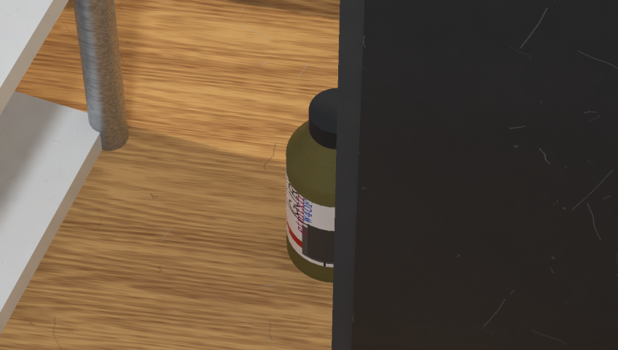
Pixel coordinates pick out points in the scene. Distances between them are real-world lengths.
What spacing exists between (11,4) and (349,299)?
25.9 cm

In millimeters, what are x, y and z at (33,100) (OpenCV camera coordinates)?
(-158, -43, 1164)

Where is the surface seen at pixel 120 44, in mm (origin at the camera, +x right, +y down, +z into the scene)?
(-113, -78, 1211)

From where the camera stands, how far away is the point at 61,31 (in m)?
1.217

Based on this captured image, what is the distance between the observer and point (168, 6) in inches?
48.42

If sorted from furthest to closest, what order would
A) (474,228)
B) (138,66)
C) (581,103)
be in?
(138,66) > (474,228) > (581,103)

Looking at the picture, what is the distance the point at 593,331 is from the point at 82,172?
375mm

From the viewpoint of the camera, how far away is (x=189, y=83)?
1.193m

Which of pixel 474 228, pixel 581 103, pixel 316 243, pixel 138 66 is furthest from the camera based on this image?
pixel 138 66

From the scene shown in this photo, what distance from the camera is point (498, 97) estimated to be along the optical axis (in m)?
0.756

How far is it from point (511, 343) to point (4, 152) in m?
0.375

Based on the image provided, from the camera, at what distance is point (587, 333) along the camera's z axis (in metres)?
0.871

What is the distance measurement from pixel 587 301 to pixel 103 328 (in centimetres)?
32.9

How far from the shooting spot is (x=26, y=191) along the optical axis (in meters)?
1.124

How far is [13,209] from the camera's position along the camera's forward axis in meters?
1.116

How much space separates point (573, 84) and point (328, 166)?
30.8 cm

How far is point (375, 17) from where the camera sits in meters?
0.731

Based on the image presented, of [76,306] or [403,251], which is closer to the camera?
[403,251]

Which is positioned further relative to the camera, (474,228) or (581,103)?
(474,228)

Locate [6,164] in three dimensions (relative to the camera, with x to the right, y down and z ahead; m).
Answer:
(-0.170, -0.006, 1.135)

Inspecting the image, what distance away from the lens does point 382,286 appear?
0.865 m

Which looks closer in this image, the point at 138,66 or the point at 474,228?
the point at 474,228

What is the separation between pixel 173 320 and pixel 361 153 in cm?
32.3
